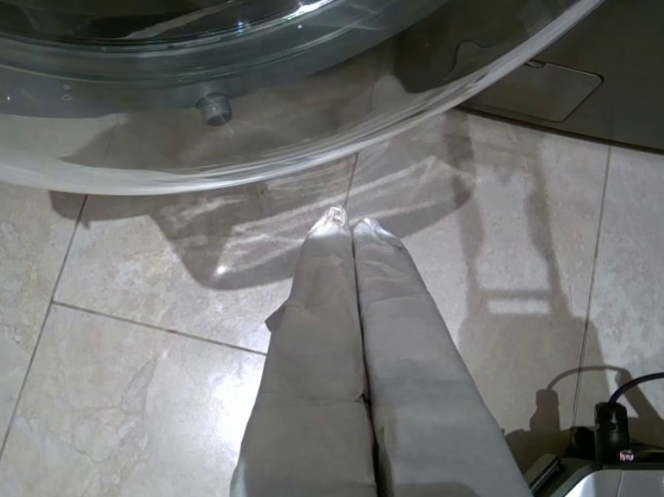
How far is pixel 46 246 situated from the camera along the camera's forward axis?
72.0 centimetres

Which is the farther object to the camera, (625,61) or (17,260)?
(17,260)

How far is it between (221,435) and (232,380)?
6.8cm

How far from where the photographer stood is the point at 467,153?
31.07 inches

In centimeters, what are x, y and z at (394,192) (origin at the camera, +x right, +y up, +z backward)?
(8.2, 7.5, -76.8)

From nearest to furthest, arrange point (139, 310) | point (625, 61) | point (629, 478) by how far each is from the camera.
1. point (629, 478)
2. point (625, 61)
3. point (139, 310)

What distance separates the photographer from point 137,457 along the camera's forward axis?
0.662m

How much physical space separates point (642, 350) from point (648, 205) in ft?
0.657

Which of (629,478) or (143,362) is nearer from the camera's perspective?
(629,478)

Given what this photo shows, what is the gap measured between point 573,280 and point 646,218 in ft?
0.458

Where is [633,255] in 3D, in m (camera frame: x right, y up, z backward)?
(0.400, -0.011, -0.767)

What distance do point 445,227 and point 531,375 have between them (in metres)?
0.219

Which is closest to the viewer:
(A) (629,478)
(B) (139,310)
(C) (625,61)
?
(A) (629,478)

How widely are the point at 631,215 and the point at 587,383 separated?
240mm

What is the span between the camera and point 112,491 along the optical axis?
25.59 inches

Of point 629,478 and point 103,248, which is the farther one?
point 103,248

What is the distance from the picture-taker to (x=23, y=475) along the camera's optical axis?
0.648 metres

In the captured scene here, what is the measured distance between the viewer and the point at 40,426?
2.176 feet

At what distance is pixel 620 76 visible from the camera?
651 millimetres

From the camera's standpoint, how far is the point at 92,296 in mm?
707

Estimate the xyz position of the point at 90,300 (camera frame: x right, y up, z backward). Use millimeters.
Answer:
(-313, -68, -706)

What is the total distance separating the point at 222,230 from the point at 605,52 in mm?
488

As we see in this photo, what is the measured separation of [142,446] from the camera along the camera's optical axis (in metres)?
0.665
